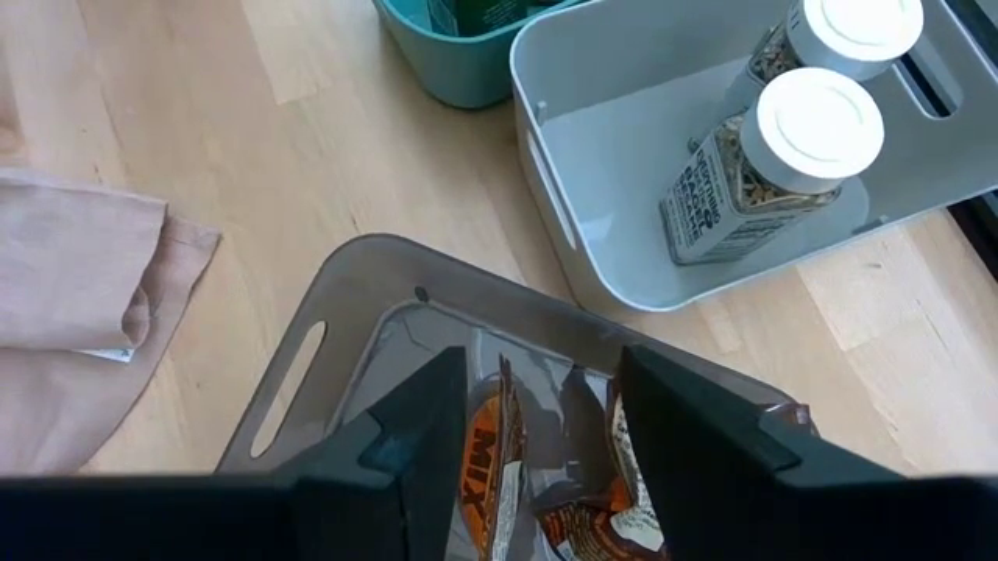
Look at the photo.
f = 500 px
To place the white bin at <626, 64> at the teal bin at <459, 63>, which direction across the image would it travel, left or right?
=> Left
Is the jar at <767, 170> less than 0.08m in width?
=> Yes
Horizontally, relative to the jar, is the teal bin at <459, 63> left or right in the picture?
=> Left
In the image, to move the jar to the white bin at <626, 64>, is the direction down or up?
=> Up
